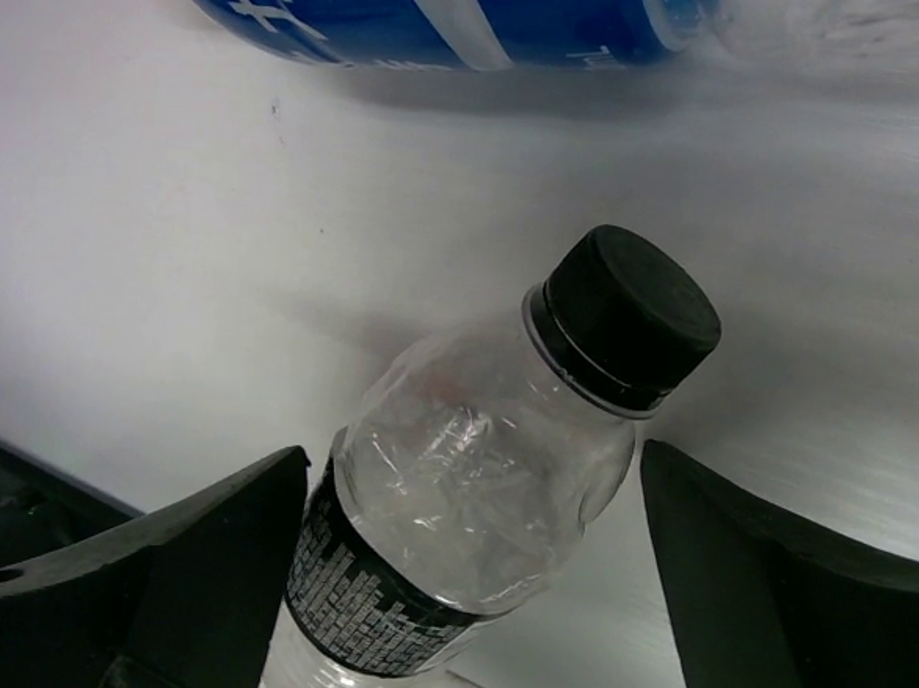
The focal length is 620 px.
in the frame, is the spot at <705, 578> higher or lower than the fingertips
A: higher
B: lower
B: lower
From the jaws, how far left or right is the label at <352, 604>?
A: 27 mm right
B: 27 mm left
B: 27 mm left
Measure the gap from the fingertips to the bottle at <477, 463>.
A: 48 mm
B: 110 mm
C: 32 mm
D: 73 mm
C: 32 mm
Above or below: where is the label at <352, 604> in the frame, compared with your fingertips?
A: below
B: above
A: below
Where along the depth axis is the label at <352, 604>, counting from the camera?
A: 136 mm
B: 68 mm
A: 136 mm
